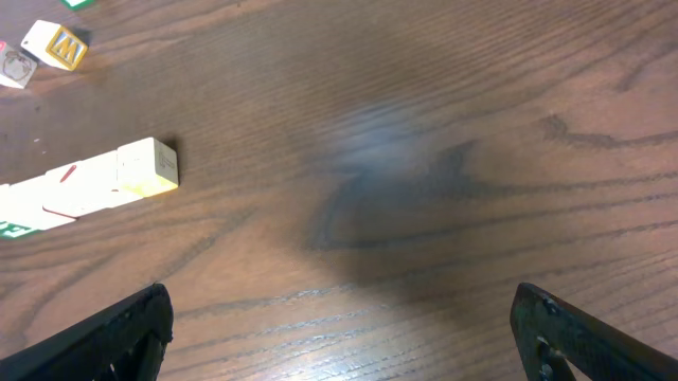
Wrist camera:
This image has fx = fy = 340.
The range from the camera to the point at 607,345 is 63 mm.
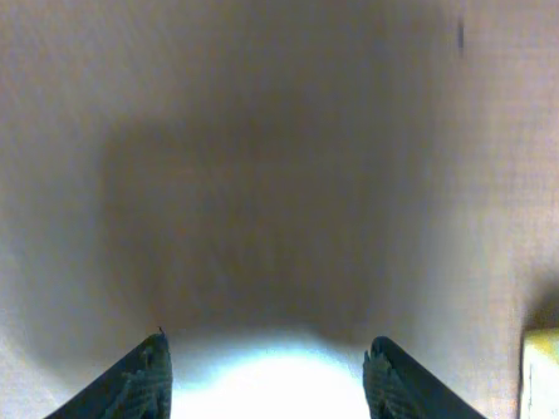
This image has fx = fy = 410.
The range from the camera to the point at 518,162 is 102 mm.
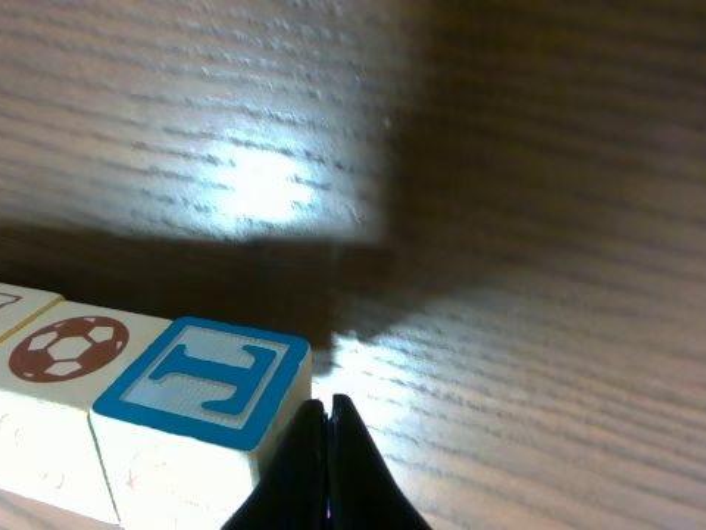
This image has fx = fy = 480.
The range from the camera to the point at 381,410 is 115 mm.
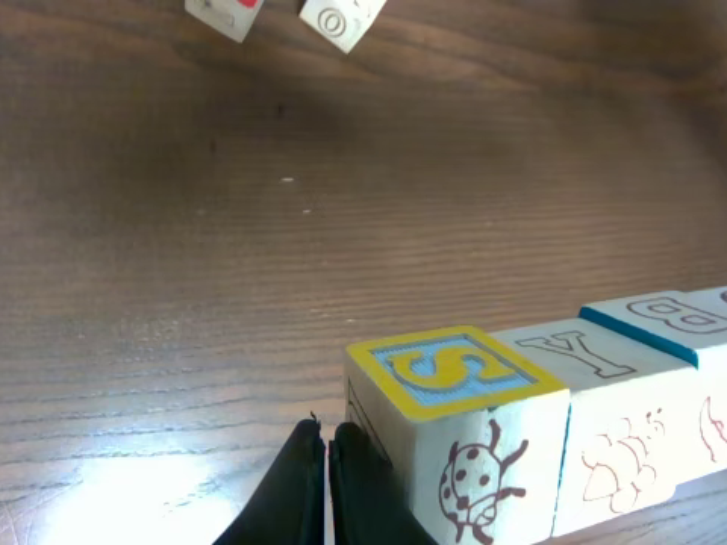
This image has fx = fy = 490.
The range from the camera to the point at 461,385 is 83 mm.
